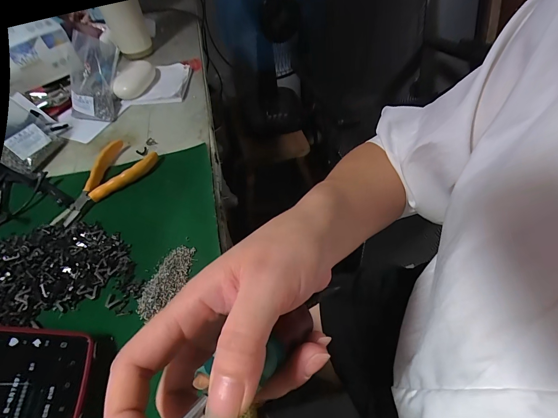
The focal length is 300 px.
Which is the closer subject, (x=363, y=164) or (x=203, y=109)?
(x=363, y=164)

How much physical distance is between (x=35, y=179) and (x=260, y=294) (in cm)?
43.2

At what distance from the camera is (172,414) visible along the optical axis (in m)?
0.149

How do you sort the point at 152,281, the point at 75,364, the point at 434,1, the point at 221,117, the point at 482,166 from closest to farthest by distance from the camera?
the point at 482,166 < the point at 75,364 < the point at 152,281 < the point at 221,117 < the point at 434,1

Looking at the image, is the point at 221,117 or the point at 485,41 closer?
the point at 221,117

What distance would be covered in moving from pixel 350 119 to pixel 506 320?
1.387 m

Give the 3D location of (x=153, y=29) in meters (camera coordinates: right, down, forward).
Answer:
(-0.290, -0.415, 0.703)

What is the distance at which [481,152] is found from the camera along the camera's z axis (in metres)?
0.216

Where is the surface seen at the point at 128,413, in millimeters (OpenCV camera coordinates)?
(-61, 82, 123)

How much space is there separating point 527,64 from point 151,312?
1.131ft

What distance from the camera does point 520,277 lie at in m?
0.167

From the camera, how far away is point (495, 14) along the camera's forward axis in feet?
4.160

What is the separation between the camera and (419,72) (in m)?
1.439

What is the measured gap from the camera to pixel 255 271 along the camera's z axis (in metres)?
0.139

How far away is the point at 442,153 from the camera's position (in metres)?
0.250

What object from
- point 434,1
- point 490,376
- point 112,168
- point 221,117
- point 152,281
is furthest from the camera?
point 434,1

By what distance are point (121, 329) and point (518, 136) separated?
0.348 m

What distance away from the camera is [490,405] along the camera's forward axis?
17.2 centimetres

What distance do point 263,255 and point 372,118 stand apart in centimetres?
144.3

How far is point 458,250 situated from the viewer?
203mm

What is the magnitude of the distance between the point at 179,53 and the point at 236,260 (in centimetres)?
64.6

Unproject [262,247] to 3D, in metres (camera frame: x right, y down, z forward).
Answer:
(-0.008, 0.019, 0.151)

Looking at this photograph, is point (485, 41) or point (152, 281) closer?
point (152, 281)
